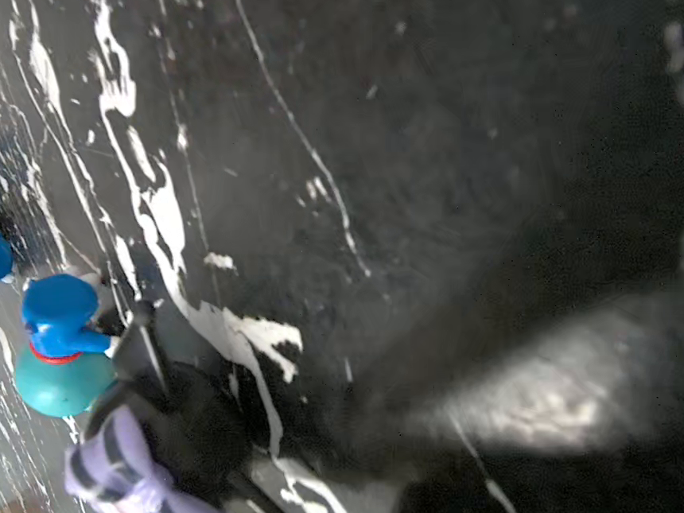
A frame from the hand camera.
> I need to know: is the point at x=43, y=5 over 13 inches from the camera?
No
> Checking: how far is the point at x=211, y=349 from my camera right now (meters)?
0.124 meters
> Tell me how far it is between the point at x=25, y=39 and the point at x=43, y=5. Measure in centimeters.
1.9 centimeters
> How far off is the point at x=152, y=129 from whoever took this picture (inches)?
4.4 inches
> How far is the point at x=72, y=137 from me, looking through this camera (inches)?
5.7 inches
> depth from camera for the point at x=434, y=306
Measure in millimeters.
75 millimeters
